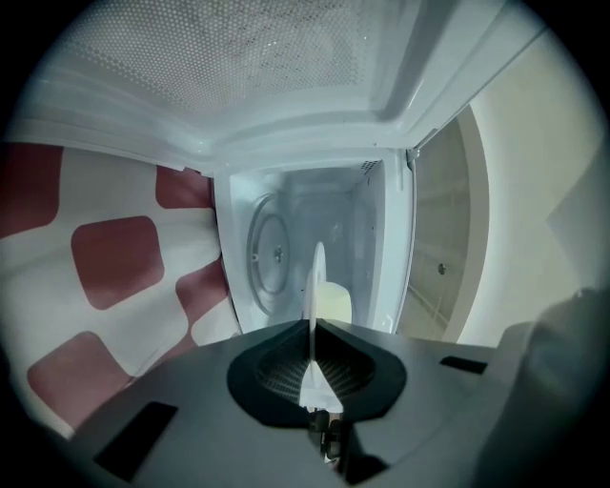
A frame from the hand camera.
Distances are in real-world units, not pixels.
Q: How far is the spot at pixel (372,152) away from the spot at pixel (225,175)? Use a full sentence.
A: The estimated distance from the spot at pixel (225,175) to the spot at pixel (372,152) is 17.3 cm.
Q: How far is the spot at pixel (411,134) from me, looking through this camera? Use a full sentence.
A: The distance between the lens and the spot at pixel (411,134) is 8.5 cm.
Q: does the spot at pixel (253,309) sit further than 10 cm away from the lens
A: Yep.
